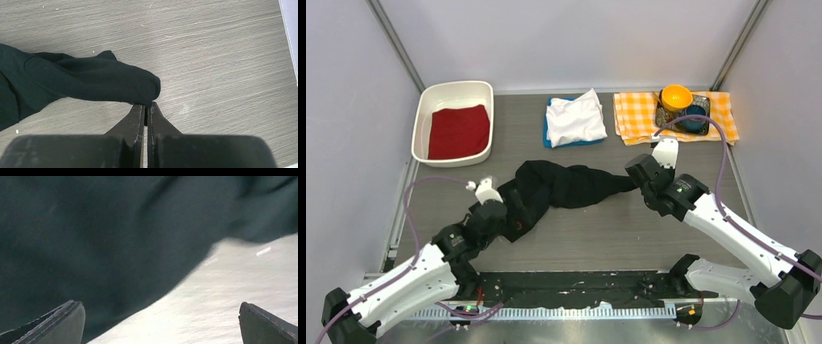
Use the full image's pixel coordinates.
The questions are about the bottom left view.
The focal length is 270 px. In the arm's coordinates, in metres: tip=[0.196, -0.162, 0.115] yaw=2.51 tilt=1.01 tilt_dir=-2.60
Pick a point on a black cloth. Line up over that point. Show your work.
Black cloth: pixel (83, 214)
Where the gripper would land: (107, 300)
Offset right in the picture ≈ -0.020 m
Offset up in the picture ≈ 0.068 m
Picture right, in the arm's axes = (cos(yaw), sin(yaw)) = (cos(2.51), sin(2.51)) = (-0.807, 0.590)
Picture up, in the arm's axes = (-sin(yaw), cos(yaw)) = (-0.590, -0.807)
Move = offset right × picture right + offset up × picture up = -0.020 × (-0.807, 0.590) + 0.068 × (-0.590, -0.807) = (-0.024, -0.067) m
Goal = tip + move = (0.196, -0.162) + (-0.024, -0.067) = (0.172, -0.229) m
Distance to move = √((-0.024)² + (-0.067)²) = 0.071 m
Lined up before moving (within 0.02 m)? 0.071 ≥ 0.02, so no
